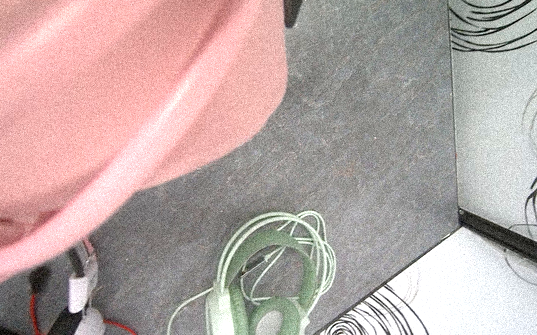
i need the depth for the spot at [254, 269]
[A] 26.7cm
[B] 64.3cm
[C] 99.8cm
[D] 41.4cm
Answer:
[D] 41.4cm
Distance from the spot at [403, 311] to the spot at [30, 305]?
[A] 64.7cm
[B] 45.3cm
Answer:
[A] 64.7cm
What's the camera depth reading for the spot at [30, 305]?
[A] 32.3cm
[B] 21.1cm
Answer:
[A] 32.3cm
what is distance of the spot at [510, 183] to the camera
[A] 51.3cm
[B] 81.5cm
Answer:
[A] 51.3cm
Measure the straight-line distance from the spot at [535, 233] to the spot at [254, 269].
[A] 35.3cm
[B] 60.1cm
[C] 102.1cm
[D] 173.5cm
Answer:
[B] 60.1cm
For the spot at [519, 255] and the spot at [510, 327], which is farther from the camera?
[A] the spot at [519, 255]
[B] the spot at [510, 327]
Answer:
[A] the spot at [519, 255]
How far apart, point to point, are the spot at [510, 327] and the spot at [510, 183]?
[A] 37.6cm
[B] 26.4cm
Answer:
[B] 26.4cm
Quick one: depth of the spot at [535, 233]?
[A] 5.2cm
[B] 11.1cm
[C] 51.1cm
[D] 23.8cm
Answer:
[C] 51.1cm
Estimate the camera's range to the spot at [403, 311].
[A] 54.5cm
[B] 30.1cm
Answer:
[A] 54.5cm
